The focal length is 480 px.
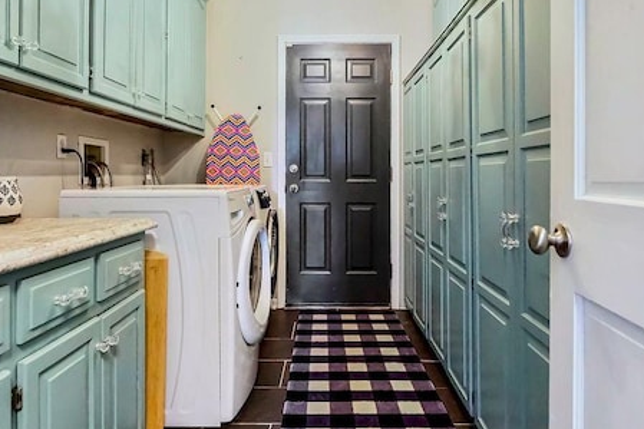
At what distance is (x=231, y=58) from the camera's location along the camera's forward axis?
144 inches

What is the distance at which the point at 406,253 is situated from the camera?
3428 mm

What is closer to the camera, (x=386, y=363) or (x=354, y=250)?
(x=386, y=363)

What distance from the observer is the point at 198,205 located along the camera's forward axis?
5.97ft

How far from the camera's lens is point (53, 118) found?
2056 mm

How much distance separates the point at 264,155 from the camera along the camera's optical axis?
144 inches

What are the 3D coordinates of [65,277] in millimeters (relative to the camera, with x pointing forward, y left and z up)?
(1130, 608, -149)

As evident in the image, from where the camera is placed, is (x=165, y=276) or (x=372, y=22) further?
(x=372, y=22)

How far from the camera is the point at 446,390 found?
2228mm

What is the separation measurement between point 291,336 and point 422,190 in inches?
48.4

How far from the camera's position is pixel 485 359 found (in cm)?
166

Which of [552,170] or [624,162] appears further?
[552,170]

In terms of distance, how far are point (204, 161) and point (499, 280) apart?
2.66 m

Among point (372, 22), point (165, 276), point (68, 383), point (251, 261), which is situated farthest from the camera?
point (372, 22)

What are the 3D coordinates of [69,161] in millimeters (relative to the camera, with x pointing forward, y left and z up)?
(2191, 1168, 247)

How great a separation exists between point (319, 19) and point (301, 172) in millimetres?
1191

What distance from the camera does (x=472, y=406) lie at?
1.83 meters

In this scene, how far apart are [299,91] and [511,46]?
7.96ft

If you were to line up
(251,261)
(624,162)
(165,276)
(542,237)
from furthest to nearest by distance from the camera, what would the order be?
(251,261) > (165,276) > (542,237) > (624,162)

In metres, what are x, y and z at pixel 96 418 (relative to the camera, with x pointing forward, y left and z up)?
(1.31, 0.61, -0.55)

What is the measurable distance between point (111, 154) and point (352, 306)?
2059mm

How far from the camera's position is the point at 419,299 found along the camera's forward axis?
9.67 feet

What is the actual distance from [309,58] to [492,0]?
7.43 feet
